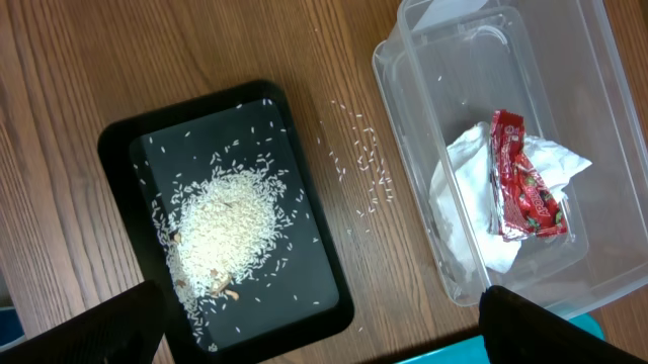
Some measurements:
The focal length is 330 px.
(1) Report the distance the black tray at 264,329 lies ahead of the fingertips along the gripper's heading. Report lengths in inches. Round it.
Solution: 7in
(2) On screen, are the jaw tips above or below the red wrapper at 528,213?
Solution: below
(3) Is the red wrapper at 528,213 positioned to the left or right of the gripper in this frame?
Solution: right
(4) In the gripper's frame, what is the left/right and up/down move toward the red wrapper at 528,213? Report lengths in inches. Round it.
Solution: right: 8in, then down: 4in
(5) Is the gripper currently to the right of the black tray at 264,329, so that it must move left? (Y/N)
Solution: Y
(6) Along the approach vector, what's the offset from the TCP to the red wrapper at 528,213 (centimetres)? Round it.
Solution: 21cm
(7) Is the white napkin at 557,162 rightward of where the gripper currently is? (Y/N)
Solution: Y
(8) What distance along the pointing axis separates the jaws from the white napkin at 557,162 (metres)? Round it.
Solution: 0.25m
